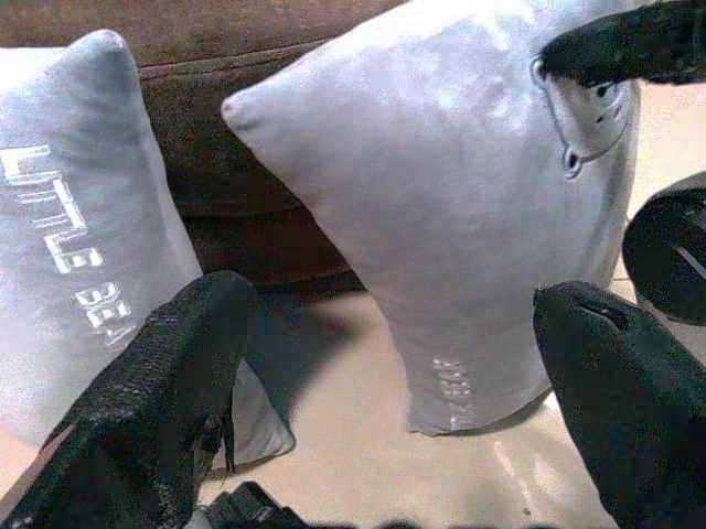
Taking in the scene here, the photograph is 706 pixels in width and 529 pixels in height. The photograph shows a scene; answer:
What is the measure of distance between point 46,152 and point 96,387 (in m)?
0.223

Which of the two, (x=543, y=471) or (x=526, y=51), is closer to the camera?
(x=526, y=51)

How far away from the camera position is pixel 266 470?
18.82 inches

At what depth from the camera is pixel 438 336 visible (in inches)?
13.99

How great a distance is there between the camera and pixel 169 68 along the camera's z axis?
0.928ft

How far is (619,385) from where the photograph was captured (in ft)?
0.233

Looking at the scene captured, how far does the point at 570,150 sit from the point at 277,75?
0.188 m

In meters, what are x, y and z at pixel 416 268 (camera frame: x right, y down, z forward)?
(0.040, 0.002, 0.306)

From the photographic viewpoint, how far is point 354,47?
241mm

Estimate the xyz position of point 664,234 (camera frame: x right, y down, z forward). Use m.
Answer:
(0.199, -0.021, 0.288)

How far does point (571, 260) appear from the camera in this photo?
0.314 m

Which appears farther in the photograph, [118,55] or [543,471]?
[543,471]

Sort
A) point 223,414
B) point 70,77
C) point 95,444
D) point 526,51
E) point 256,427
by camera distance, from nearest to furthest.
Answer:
point 95,444 → point 223,414 → point 70,77 → point 526,51 → point 256,427

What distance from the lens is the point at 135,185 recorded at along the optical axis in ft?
0.876

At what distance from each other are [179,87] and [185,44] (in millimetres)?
27

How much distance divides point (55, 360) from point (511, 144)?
0.321 metres

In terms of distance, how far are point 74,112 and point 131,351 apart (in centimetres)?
21.5

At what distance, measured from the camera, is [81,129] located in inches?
9.17

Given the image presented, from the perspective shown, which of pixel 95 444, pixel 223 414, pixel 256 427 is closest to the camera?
pixel 95 444

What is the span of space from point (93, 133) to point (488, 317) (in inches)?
10.83

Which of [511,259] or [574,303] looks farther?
[511,259]

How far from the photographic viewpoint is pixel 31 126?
0.734ft

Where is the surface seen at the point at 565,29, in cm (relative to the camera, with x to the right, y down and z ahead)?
(12.2, -13.9, 26.1)
